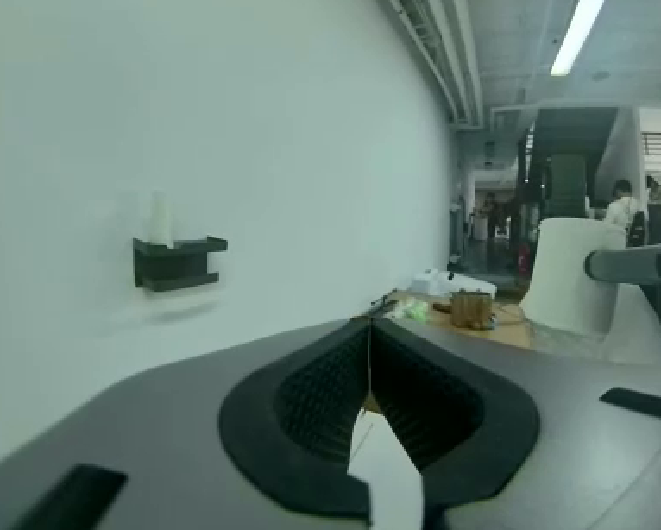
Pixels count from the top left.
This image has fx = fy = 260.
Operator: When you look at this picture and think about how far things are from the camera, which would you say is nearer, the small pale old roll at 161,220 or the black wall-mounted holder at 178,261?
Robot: small pale old roll
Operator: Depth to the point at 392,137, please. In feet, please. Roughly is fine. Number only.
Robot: 5
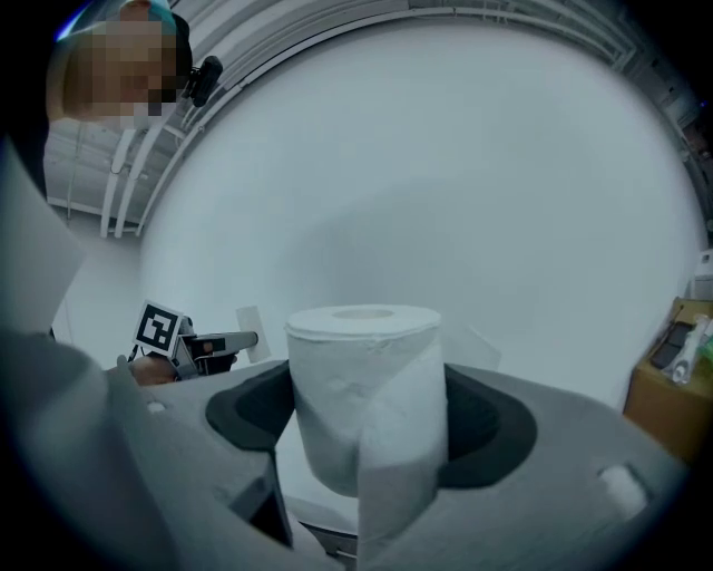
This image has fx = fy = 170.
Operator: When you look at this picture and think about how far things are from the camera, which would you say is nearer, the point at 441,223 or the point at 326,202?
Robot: point at 441,223
